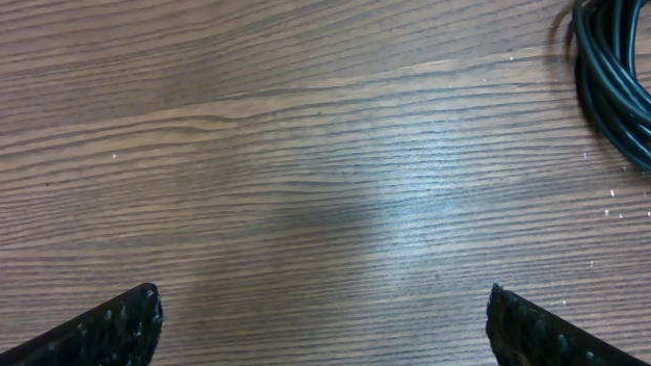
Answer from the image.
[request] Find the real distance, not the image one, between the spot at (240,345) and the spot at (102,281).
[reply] 0.086 m.
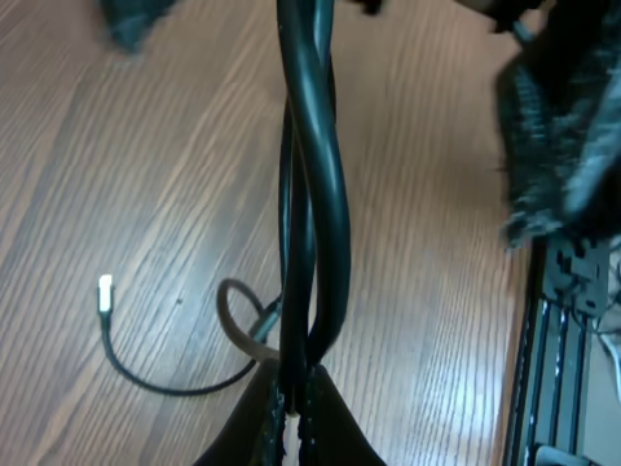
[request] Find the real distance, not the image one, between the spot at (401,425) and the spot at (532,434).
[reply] 0.116 m.
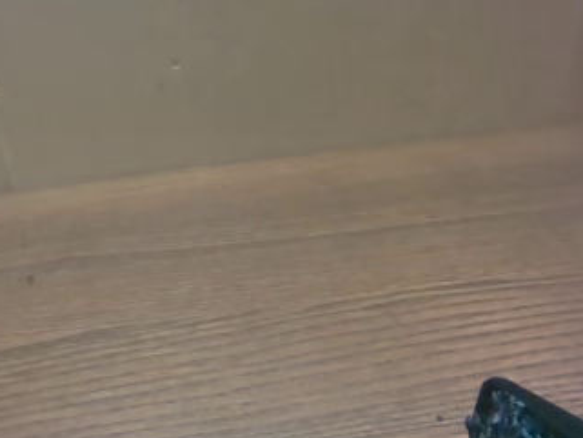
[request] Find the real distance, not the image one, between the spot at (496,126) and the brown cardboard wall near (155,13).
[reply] 0.383 m.
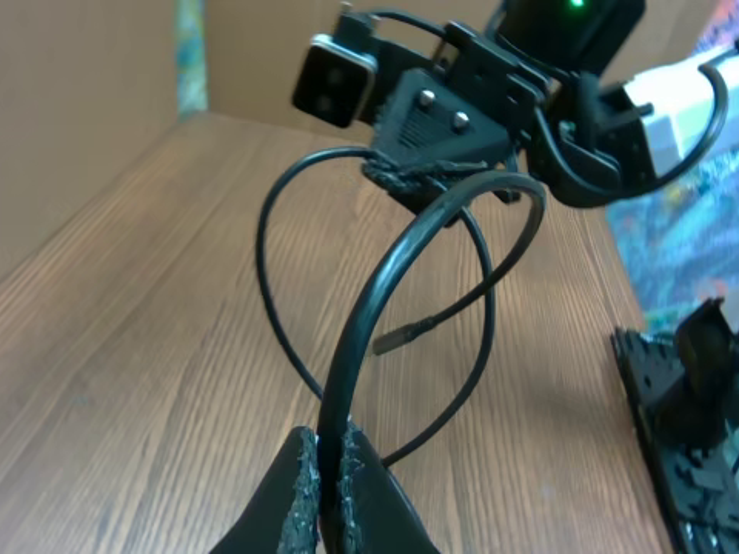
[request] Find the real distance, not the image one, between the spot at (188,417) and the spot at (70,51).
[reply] 0.483 m.
